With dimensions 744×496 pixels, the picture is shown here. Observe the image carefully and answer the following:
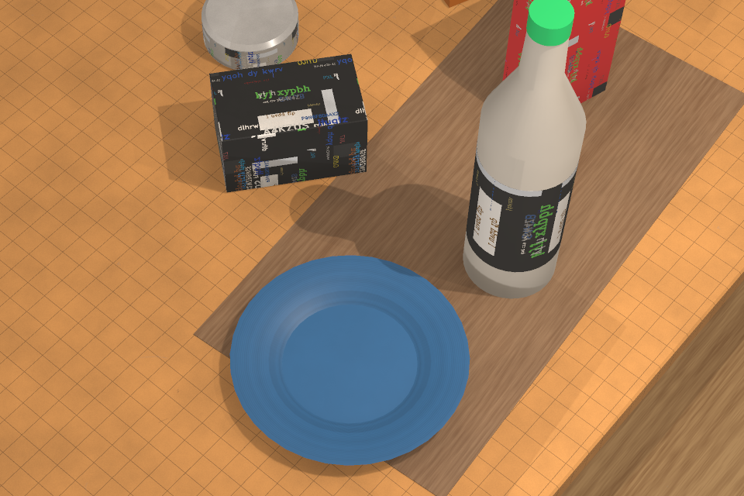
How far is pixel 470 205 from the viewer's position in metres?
1.224

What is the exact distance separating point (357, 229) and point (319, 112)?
0.102m

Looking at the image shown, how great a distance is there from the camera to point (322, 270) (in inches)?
50.08

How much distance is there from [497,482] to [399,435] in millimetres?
82

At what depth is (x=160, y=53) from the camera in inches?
55.49

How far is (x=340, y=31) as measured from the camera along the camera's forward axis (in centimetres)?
142.7

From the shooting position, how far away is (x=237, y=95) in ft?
4.240

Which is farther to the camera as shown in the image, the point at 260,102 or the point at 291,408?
the point at 260,102

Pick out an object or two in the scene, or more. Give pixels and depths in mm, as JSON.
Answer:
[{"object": "bottle", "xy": [525, 163], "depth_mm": 1123}, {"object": "plate", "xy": [349, 359], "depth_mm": 1238}]

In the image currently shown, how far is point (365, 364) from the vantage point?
1.236m

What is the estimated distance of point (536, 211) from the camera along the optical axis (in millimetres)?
1174

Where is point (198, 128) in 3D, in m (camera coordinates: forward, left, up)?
(1.365, 0.149, 0.103)

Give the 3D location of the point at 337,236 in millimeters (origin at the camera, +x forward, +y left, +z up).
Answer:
(1306, 28, 9)

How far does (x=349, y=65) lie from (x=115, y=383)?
1.061 feet

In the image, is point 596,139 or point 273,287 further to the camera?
point 596,139

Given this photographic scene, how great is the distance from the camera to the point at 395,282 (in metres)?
1.268

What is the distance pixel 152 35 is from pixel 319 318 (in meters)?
0.333
